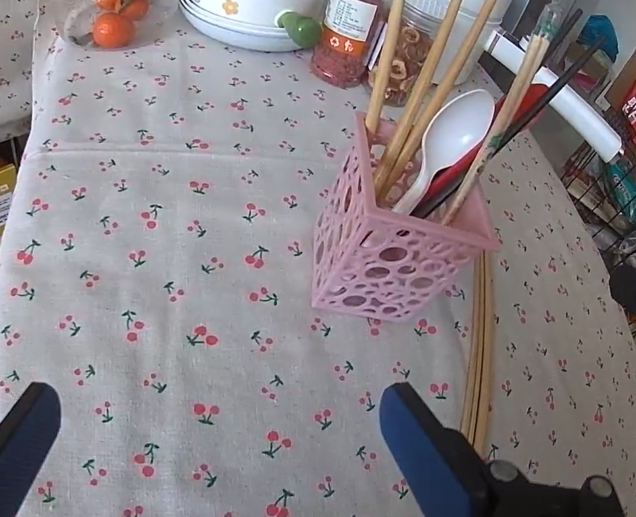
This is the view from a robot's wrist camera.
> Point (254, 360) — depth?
Looks like 22.4 centimeters.
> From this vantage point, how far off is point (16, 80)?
Point (16, 80) sits about 39.6 centimeters away.
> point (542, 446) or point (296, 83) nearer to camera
Point (542, 446), it seems.
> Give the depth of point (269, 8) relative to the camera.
33.2 centimeters or so.
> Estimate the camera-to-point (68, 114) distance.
Close to 26.8 centimeters.
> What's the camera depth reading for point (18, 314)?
Estimated at 18.6 centimeters.
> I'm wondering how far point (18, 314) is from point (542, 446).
About 37.6 centimeters.
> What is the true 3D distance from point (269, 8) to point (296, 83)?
approx 8.0 centimeters
